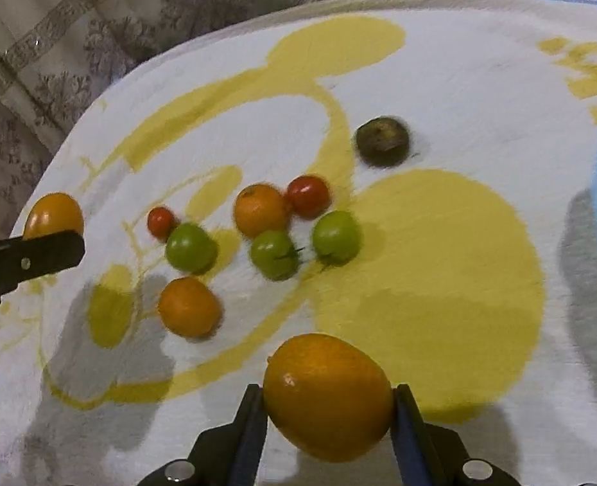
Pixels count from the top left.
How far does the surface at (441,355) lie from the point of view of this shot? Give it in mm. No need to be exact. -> 184 millimeters.
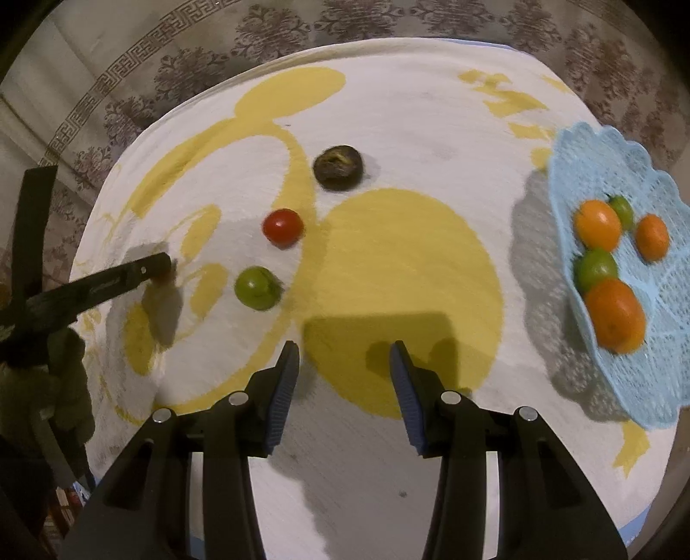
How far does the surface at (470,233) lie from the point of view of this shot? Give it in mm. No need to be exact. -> 158 millimeters.
